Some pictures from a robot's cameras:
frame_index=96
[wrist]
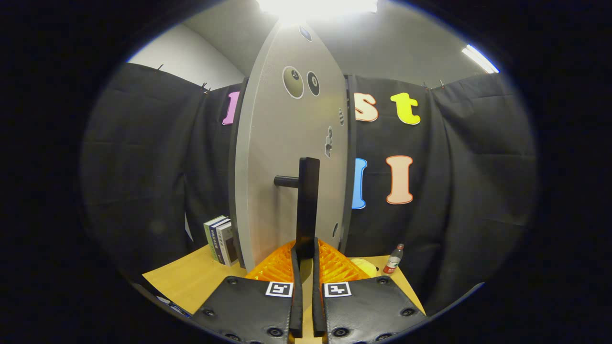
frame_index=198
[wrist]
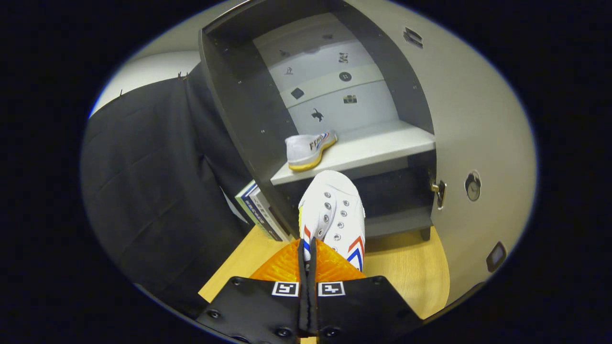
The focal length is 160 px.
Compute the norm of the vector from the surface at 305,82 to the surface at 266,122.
Roughly 21.5 centimetres.
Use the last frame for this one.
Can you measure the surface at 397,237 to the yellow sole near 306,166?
~38.9 centimetres
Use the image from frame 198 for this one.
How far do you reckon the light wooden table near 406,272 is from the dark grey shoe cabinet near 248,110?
58.6 centimetres or so.
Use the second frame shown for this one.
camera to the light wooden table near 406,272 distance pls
Looks like 27.7 centimetres.
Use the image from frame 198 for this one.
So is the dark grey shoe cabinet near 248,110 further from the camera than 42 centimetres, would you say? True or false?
False
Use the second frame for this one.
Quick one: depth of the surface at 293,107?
I'd say 44.5 centimetres.
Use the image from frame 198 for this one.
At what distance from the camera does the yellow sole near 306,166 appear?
The depth is 25.7 centimetres.
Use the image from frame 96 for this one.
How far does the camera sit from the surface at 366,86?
It's 51.6 centimetres away.
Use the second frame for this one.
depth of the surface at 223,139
It's roughly 81.8 centimetres from the lens.
